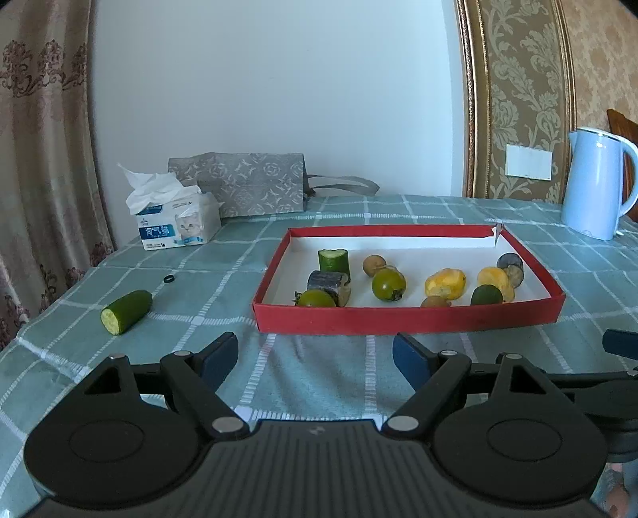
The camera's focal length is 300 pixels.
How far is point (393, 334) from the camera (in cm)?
26.1
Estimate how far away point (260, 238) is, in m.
0.495
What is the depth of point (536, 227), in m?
0.484
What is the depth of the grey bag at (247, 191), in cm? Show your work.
Actual size ≈ 12.5 cm
Opposite edges: (247, 215), (248, 153)
Size in pixels = √((248 - 247)² + (215 - 153)²) = 62 px
Depth = focal length × actual size / size in pixels = 300 × 12.5 / 62 = 60.5 cm
